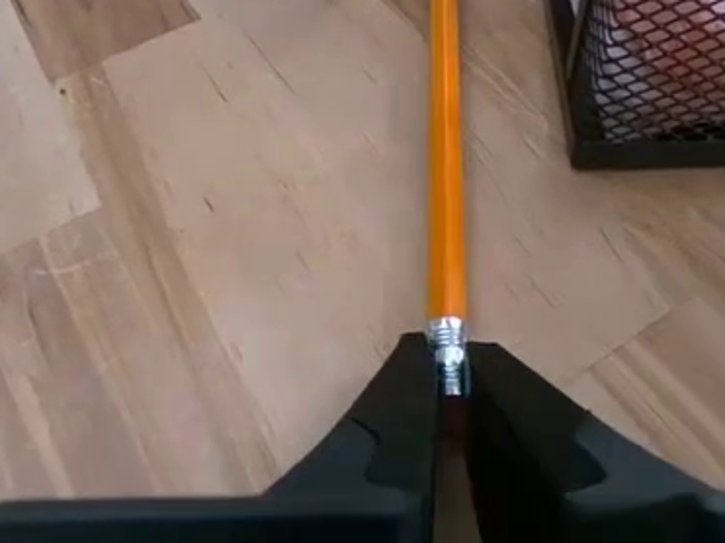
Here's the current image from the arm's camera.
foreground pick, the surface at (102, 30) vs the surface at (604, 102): surface at (604, 102)
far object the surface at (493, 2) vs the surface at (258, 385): surface at (493, 2)
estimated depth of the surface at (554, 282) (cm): 9.9
